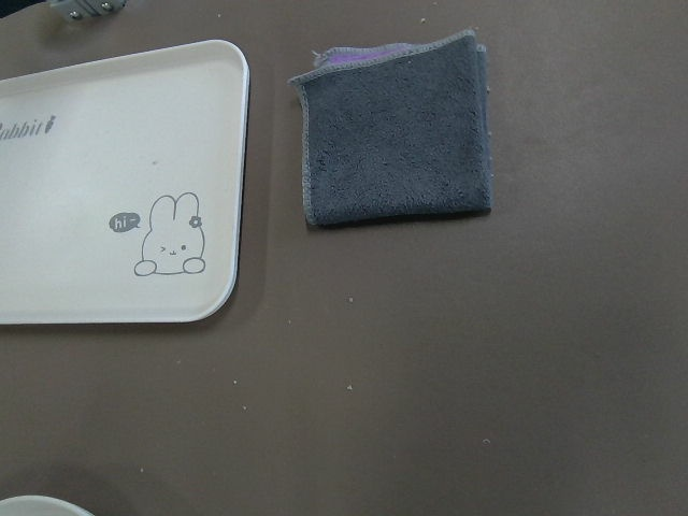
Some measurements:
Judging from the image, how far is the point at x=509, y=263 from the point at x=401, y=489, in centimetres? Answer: 14.8 centimetres
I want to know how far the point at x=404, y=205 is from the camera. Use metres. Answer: 0.317 metres
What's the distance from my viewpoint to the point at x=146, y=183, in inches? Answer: 15.4 inches
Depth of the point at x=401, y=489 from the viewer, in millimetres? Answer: 291 millimetres
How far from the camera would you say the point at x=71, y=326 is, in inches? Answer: 15.0 inches
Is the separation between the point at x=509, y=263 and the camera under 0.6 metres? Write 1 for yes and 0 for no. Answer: 1
